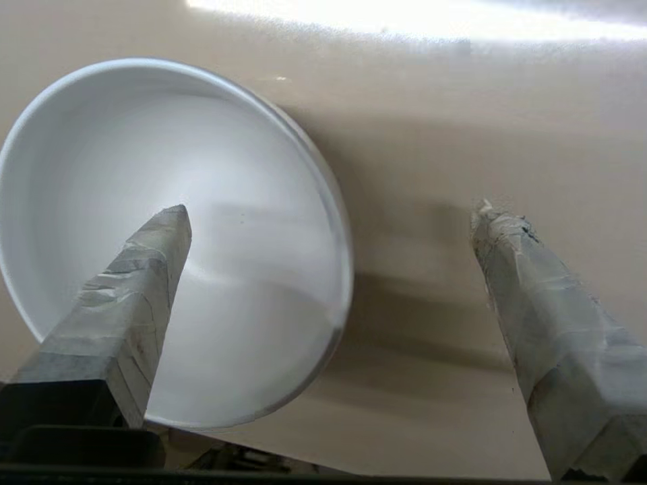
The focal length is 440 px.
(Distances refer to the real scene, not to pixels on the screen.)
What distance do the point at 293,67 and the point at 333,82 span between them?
1.5 cm

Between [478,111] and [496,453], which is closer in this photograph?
[478,111]

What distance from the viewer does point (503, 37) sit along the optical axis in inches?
5.71

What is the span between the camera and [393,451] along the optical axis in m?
0.20

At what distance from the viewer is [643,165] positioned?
149 mm

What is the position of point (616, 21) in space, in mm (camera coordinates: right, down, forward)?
(91, -69, 139)

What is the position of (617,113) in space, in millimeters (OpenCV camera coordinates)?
(96, -42, 146)

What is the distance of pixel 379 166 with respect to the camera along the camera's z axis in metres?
0.16

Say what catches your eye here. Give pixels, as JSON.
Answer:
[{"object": "dish", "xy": [135, 135]}]

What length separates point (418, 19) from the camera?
0.484 feet

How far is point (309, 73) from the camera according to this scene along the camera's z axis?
15.7cm

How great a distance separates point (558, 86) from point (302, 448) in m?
0.19

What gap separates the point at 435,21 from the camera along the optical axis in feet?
0.48

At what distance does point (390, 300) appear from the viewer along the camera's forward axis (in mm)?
179

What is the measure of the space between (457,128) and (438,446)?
0.14 meters

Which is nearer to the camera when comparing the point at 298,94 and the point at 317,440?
the point at 298,94

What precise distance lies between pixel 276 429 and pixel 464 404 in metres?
0.09
